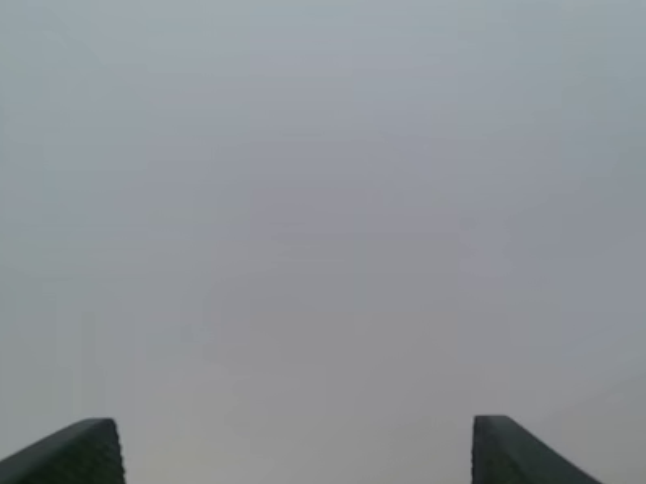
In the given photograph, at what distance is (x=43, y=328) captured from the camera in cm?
34.9

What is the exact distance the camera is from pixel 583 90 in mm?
329

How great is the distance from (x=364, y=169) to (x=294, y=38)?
0.240ft

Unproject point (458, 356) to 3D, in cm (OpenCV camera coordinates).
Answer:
(8.4, 7.1, 38.3)

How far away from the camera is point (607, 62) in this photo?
1.067 feet

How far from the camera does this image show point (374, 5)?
305 millimetres

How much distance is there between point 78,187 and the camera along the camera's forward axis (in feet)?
1.06

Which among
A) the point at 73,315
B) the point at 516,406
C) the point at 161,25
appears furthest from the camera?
the point at 516,406

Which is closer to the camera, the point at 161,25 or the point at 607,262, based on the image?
the point at 161,25

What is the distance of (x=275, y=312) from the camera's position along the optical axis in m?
0.36

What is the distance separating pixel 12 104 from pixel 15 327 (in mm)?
118

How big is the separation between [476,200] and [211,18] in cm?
16.3

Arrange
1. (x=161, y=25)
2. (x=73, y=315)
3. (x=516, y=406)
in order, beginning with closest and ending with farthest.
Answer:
(x=161, y=25)
(x=73, y=315)
(x=516, y=406)

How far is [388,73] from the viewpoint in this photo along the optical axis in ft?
1.04

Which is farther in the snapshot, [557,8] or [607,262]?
[607,262]

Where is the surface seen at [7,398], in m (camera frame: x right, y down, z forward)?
(-0.178, 0.089, 0.362)

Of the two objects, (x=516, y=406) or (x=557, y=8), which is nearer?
(x=557, y=8)

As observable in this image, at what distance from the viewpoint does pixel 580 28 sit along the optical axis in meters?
0.32

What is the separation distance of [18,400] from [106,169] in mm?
148

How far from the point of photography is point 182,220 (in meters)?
0.33

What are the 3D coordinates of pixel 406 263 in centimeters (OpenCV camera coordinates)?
(4.7, 1.3, 35.5)

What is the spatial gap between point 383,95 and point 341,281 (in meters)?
0.10

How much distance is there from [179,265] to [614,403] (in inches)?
11.76
